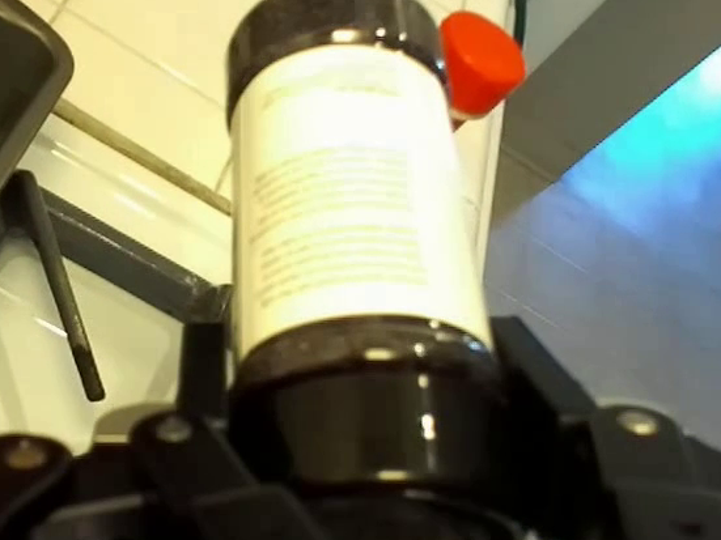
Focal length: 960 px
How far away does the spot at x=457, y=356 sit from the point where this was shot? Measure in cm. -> 15 centimetres
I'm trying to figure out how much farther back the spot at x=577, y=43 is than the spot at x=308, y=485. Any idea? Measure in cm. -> 201 centimetres
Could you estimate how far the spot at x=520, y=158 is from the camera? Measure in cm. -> 241 centimetres
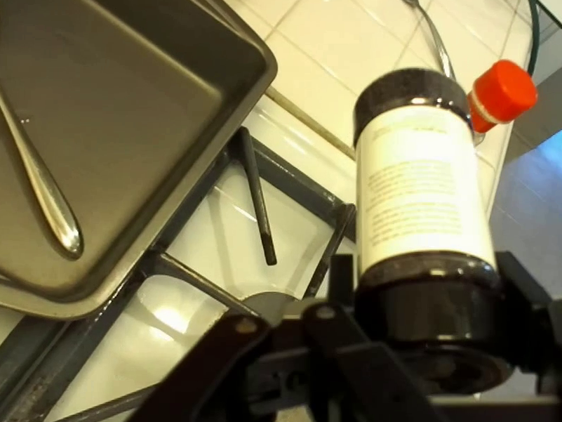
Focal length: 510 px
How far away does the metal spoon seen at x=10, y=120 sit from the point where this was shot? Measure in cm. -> 31 centimetres
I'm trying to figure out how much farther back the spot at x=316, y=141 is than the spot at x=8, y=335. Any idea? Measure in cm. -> 14 centimetres
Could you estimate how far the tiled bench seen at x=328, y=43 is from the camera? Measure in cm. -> 49 centimetres
